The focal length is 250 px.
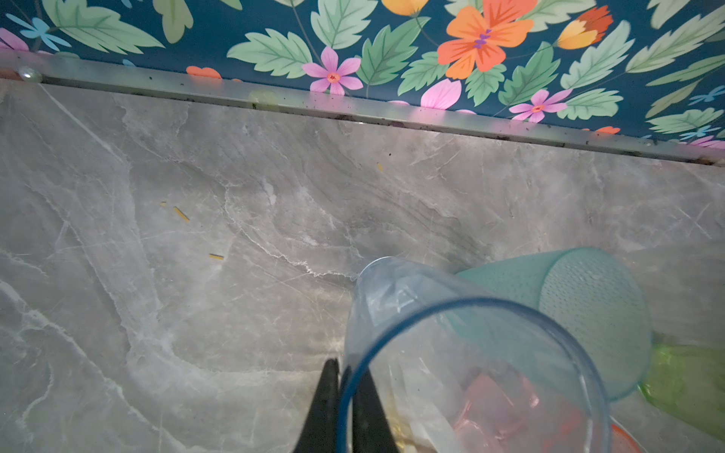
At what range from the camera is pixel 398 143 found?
0.270 metres

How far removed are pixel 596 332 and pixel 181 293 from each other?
0.289m

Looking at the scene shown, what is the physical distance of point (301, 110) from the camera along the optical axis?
0.903ft

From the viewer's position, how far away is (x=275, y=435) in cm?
20.9

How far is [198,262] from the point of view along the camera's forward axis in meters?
0.219

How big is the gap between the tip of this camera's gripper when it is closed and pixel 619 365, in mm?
162

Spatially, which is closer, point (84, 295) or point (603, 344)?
point (603, 344)

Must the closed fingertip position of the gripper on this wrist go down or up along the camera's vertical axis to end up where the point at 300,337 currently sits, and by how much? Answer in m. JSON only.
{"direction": "down", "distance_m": 0.038}

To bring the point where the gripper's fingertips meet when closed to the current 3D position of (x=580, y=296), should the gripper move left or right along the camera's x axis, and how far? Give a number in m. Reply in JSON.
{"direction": "right", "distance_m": 0.134}

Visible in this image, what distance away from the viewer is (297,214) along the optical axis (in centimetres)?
24.0

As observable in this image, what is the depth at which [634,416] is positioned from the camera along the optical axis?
0.878 ft

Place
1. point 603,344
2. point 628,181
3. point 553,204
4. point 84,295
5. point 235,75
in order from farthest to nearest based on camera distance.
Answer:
point 628,181 > point 553,204 > point 235,75 > point 84,295 > point 603,344

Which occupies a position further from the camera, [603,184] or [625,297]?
[603,184]

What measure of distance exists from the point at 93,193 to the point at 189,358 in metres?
0.152

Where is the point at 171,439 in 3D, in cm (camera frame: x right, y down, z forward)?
(-13.7, 15.2, 19.6)

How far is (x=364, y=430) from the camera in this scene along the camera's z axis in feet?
0.203

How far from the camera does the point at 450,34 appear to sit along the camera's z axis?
0.219 metres

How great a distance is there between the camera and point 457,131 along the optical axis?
1.005 ft

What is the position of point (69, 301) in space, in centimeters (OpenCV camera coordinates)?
(-21.9, 5.3, 19.9)

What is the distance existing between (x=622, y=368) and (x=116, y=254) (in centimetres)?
35.6

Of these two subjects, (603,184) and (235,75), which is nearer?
(235,75)

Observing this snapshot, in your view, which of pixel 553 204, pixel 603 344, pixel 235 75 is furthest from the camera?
pixel 553 204

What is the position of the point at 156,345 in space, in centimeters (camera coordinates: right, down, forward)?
(-15.4, 8.8, 20.4)

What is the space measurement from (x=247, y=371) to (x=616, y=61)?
16.94 inches

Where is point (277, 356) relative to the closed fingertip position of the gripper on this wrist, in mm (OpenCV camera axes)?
(-60, 51, 124)

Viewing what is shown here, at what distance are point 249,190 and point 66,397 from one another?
19.8 centimetres

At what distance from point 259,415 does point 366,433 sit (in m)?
0.193
